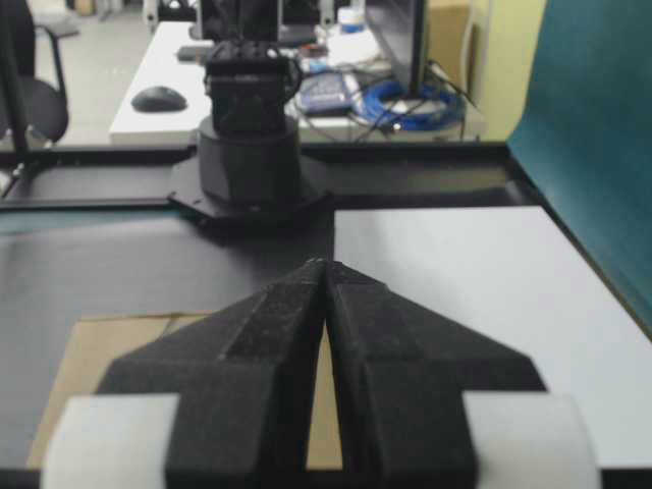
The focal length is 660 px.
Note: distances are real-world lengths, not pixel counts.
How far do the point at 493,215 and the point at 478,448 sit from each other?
758 millimetres

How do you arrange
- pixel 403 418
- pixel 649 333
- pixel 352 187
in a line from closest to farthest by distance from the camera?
pixel 403 418, pixel 649 333, pixel 352 187

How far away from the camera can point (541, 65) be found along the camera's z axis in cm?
88.7

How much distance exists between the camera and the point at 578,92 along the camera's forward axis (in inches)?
30.81

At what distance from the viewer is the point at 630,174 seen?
0.674 metres

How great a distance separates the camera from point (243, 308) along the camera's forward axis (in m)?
0.115

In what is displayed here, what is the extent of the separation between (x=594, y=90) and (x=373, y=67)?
0.790 metres

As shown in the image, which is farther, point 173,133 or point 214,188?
point 173,133

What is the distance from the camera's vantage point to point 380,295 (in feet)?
0.403

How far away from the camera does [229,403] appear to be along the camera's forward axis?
8.1 cm

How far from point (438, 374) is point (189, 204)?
717mm

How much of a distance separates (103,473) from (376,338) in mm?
42

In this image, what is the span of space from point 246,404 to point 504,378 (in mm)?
33

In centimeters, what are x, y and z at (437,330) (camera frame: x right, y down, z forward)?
(1.8, 1.2, 10.5)

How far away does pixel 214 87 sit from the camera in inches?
27.60

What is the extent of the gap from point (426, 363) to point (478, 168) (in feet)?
2.954

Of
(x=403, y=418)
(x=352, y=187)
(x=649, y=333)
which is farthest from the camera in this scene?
(x=352, y=187)

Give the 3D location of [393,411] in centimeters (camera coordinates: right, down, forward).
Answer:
(0.9, 1.9, 8.0)

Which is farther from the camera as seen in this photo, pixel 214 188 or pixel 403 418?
pixel 214 188

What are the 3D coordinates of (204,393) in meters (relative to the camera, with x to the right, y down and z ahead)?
(-0.014, 0.017, 0.081)

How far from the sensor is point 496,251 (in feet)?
2.412

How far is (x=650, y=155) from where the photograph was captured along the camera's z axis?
25.10 inches

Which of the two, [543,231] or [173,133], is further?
[173,133]
